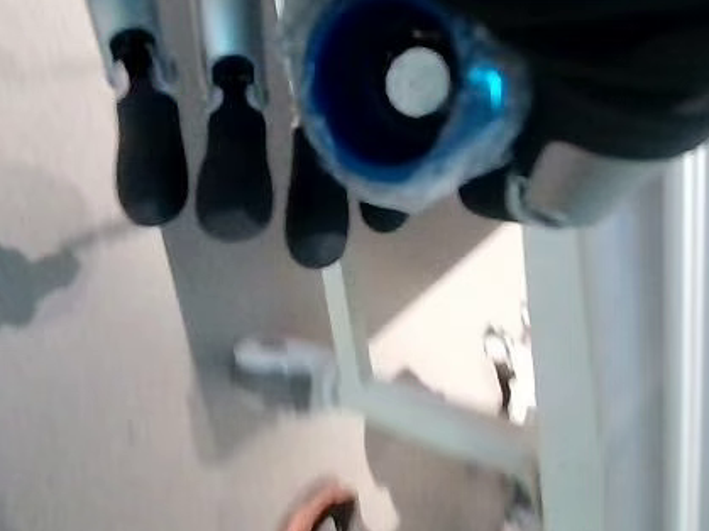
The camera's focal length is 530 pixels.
real distance the spot at pixel 98,290 to the spot at pixel 599,403: 454 mm
real distance the spot at pixel 362,379 to the spot at pixel 638,521: 283 mm
real distance the spot at pixel 65,388 to the spot at pixel 491,364: 833 mm
depth margin the spot at pixel 98,290 over the spot at pixel 638,521: 208 mm
the spot at pixel 92,521 observed depth: 529 mm
range to the spot at pixel 362,379: 555 mm
distance from camera to the spot at pixel 65,388: 506 mm
